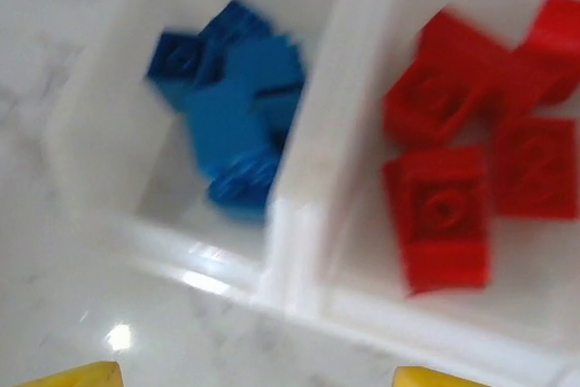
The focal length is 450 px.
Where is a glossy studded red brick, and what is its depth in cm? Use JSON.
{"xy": [536, 182], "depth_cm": 20.0}
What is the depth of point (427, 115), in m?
0.200
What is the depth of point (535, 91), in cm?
20.2
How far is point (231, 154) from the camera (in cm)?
19.1
